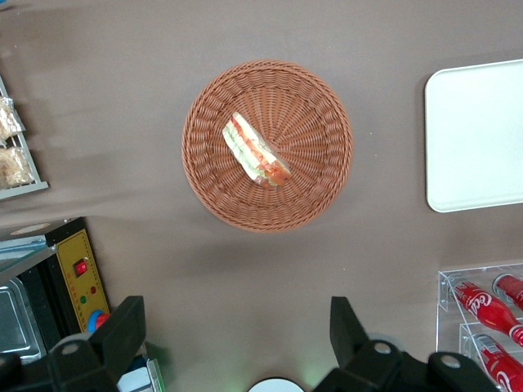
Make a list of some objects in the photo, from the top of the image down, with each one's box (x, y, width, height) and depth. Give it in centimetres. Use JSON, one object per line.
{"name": "brown wicker basket", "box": [182, 60, 171, 172], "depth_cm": 57.6}
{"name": "white tray", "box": [426, 60, 97, 152], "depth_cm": 58.5}
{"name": "gray metal rack", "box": [0, 77, 48, 123], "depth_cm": 58.2}
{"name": "wrapped sandwich", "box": [222, 112, 69, 77], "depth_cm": 47.9}
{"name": "bread in plastic bag", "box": [0, 147, 34, 42], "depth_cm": 58.1}
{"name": "clear acrylic organizer", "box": [436, 261, 87, 109], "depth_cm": 67.9}
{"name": "red soda bottle", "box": [454, 280, 69, 66], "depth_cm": 54.2}
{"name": "red soda bottle", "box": [473, 334, 50, 58], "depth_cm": 53.0}

